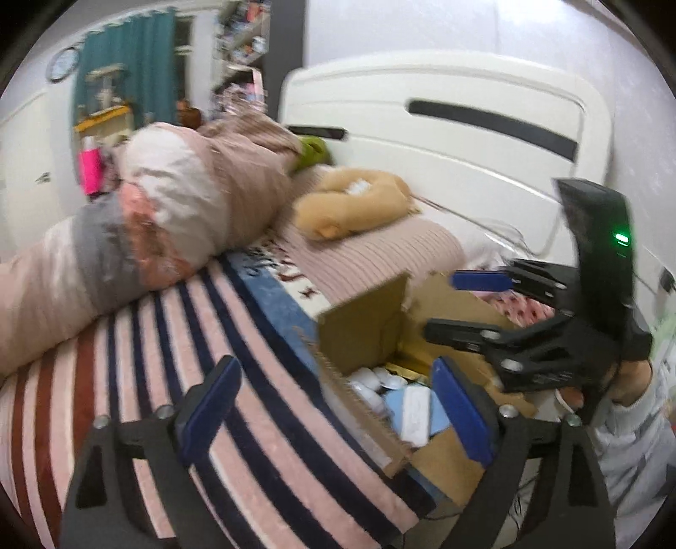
Give a pixel on a white headboard, and its distance along the optical axis in mm. If something is missing from the image, reply None.
Answer:
x=464, y=148, 581 mm
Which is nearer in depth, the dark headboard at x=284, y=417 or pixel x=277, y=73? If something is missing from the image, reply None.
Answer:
None
If I'm looking through this camera, how far away is the striped blanket at x=178, y=338 in mm? If something is missing from the image, reply None.
Answer:
435
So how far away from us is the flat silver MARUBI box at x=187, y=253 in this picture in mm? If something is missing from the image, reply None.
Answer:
None
Give the pixel coordinates of any box. If something is missing from the image, reply None.
Answer:
x=363, y=334
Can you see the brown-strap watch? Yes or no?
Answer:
No
